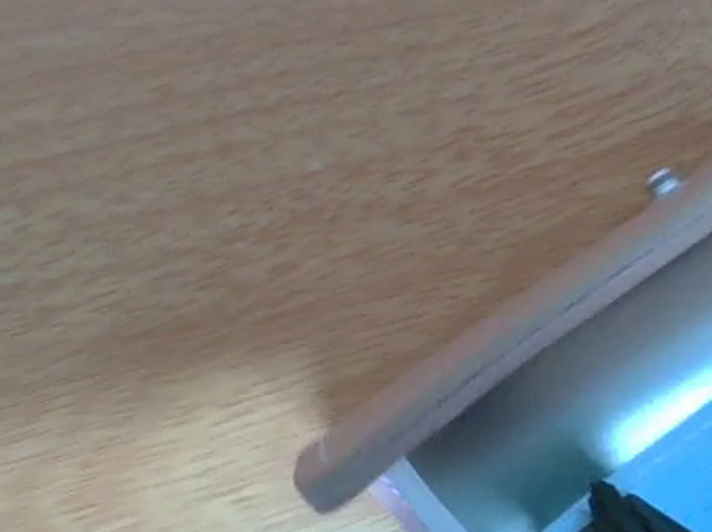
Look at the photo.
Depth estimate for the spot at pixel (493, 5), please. 14.8 cm.
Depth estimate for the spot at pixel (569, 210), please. 15.2 cm.
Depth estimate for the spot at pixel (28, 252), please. 13.3 cm.
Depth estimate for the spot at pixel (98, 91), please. 13.4 cm.
